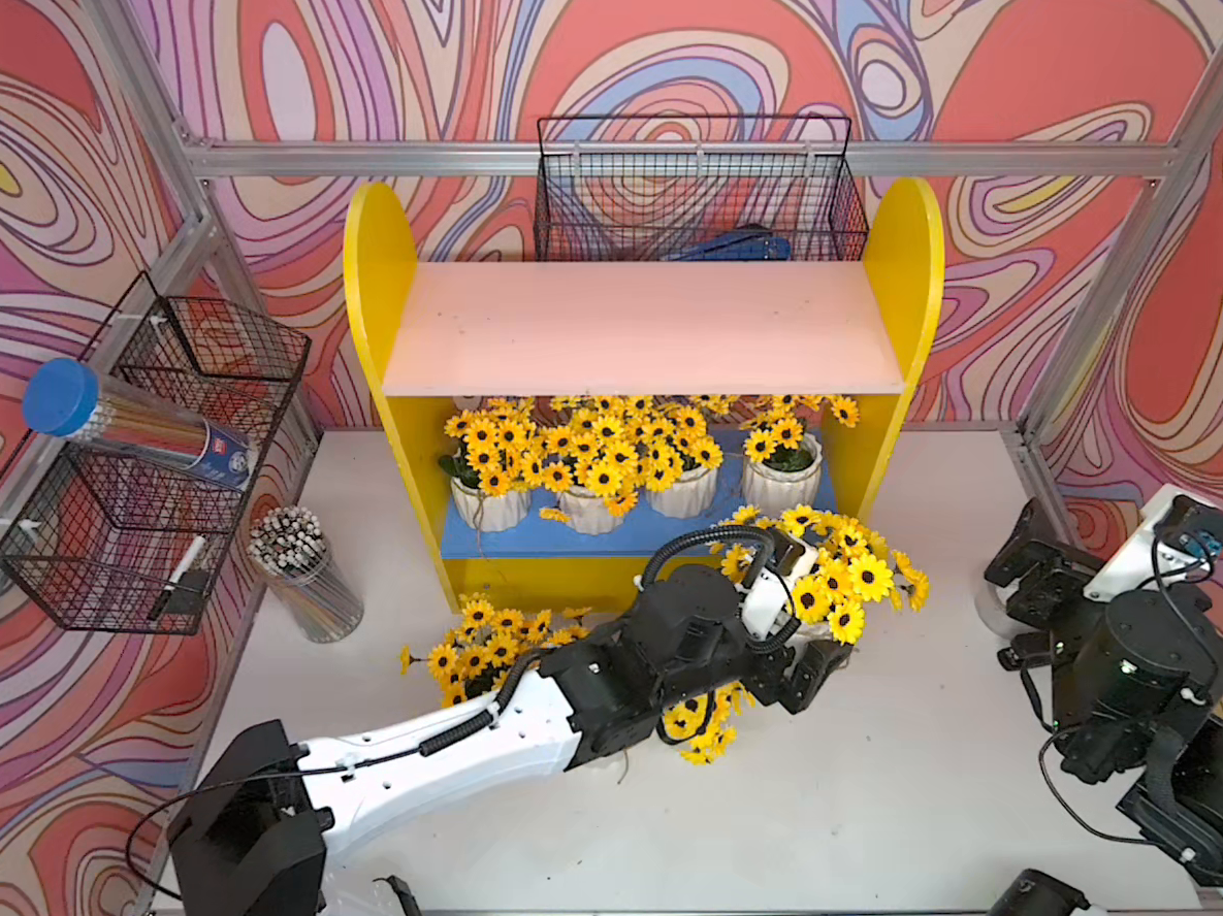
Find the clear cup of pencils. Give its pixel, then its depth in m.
(290, 548), 0.849 m
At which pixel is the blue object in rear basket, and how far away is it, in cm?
(751, 243), 90.4 cm
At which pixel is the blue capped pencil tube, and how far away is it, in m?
(65, 397), 0.634 m
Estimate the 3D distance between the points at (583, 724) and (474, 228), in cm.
72.5
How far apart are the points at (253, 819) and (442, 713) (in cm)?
12.5
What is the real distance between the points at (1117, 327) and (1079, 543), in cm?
31.7
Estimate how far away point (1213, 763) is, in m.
0.448
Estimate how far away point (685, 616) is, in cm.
54.2
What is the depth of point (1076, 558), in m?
0.538
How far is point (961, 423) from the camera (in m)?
1.268
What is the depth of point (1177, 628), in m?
0.427
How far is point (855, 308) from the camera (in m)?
0.776
